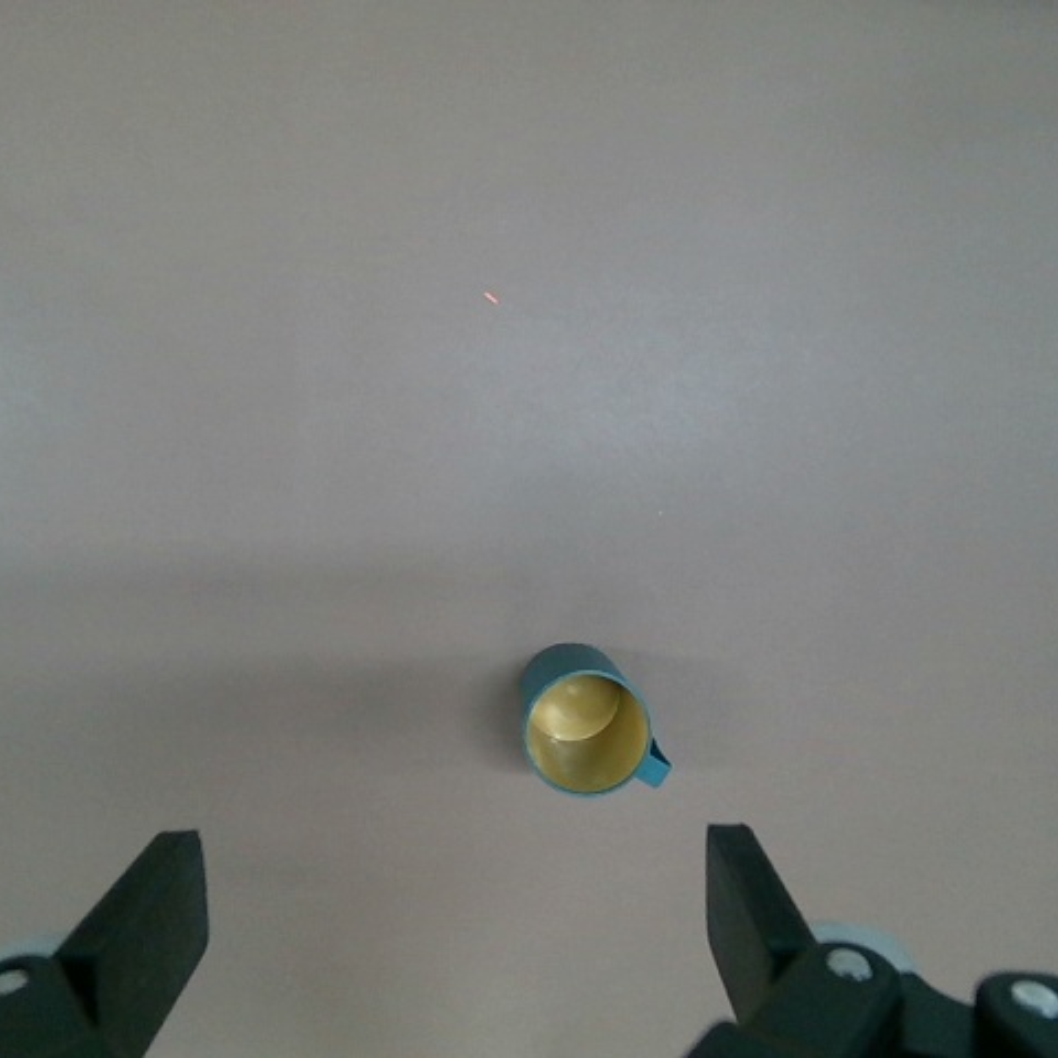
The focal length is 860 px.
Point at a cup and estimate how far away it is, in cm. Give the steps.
Location: (587, 732)
Edges: (552, 646), (610, 789)
Size in pixels = sqrt((610 - 552)**2 + (789 - 646)**2) = 154 px
Actual size ~ 11.0 cm
Depth = focal length * actual size / size in pixels = 860 * 11.0 / 154 = 61.4 cm
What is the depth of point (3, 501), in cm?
60.9
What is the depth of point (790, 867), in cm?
64.6
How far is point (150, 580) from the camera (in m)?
0.617
